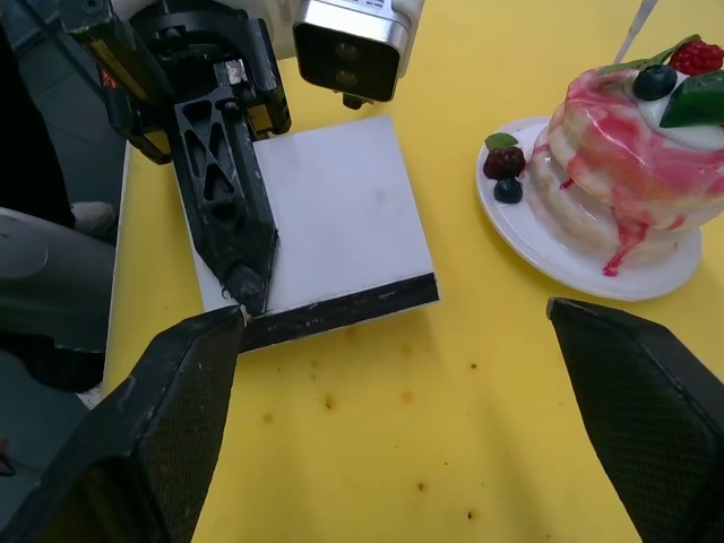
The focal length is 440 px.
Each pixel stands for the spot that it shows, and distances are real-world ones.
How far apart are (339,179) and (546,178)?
108 mm

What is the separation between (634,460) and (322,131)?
0.134m

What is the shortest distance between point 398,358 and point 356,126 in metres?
0.093

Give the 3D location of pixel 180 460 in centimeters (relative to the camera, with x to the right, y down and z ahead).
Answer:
(-2.8, 2.9, 6.6)

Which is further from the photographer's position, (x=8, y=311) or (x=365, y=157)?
(x=8, y=311)

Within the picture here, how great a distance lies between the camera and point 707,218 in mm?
181

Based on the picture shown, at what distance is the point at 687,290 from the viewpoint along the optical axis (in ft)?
0.733

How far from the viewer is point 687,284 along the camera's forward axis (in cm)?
22.5

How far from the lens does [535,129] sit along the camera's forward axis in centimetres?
25.0

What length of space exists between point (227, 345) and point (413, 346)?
0.350ft

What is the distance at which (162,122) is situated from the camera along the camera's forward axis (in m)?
0.149

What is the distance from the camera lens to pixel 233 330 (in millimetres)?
93

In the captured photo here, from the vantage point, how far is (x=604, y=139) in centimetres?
17.8

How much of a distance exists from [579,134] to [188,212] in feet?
0.528

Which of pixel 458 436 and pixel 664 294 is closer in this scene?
pixel 458 436

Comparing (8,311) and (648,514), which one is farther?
(8,311)

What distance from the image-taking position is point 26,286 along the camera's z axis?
12.51 inches

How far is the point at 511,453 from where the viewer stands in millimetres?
166

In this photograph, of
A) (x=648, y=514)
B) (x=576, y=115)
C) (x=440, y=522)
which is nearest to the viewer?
(x=648, y=514)

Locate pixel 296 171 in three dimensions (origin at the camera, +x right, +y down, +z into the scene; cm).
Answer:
(-2.4, -3.5, 15.6)

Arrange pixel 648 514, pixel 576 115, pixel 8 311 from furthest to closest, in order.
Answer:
pixel 8 311 > pixel 576 115 > pixel 648 514

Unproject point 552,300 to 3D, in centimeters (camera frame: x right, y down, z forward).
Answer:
(4.3, 0.7, 10.0)
